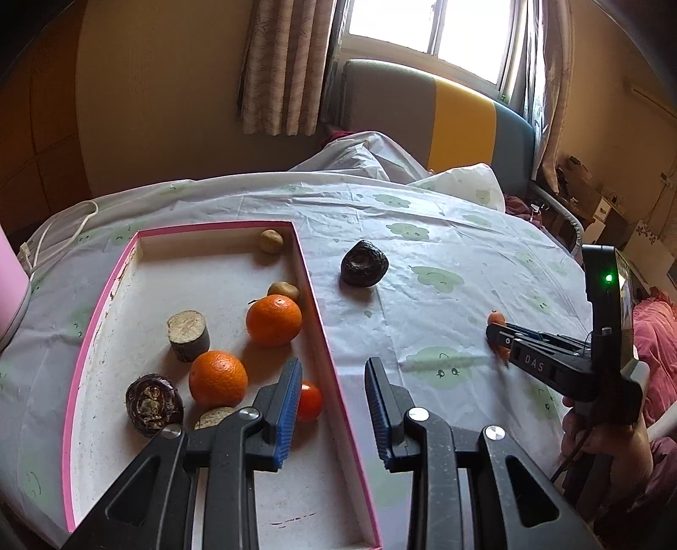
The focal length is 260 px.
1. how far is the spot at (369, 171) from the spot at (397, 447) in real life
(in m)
0.624 metres
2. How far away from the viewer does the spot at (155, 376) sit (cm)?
13.4 centimetres
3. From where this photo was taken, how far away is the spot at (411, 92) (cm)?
79.6 centimetres
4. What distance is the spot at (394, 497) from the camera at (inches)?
4.9 inches
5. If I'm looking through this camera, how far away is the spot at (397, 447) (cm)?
6.6 centimetres
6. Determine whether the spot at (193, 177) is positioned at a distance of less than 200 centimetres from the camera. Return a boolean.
true
